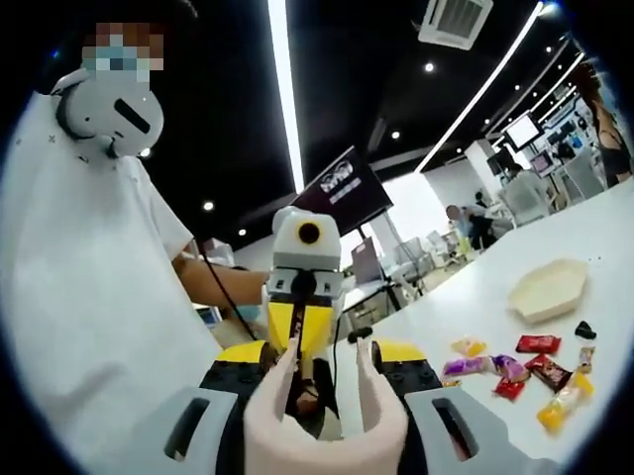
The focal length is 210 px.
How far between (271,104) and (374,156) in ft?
9.083

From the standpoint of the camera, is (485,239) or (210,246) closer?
(485,239)

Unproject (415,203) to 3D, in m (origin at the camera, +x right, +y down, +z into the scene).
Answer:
(2.492, -1.100, 5.044)

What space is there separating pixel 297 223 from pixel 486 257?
946mm

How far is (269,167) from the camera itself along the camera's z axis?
311.7 centimetres

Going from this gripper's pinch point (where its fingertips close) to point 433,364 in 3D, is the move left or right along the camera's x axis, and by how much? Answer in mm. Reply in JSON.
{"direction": "right", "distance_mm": 209}

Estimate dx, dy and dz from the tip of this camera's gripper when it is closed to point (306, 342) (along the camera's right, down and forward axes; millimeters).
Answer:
(-21, 10, 2)

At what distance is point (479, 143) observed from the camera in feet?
13.351

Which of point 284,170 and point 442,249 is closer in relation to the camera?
point 284,170

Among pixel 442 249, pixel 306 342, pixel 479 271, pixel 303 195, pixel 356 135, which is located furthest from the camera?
pixel 442 249

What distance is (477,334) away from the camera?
312 mm

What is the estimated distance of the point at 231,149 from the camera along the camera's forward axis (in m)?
2.433

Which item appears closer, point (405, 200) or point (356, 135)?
point (356, 135)

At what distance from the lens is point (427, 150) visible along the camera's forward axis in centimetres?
411.1

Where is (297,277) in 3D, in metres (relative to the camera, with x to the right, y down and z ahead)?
(-0.025, 0.035, 0.222)

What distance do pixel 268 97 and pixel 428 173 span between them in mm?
4895

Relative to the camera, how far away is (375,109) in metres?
2.696

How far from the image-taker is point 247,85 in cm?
161.8

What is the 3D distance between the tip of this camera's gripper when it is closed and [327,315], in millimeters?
30

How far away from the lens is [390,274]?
222.2 centimetres

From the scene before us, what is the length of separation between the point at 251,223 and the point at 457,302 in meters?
4.127

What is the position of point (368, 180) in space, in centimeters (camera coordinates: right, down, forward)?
(22.1, -30.1, 92.9)

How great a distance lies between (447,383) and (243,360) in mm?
322

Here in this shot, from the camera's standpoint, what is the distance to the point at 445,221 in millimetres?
4741

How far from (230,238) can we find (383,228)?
3.661 m

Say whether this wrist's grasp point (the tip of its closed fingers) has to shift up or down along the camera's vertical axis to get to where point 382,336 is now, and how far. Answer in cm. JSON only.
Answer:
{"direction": "down", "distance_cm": 23.8}

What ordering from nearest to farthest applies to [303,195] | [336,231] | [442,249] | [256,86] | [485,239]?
[336,231] < [303,195] < [256,86] < [485,239] < [442,249]
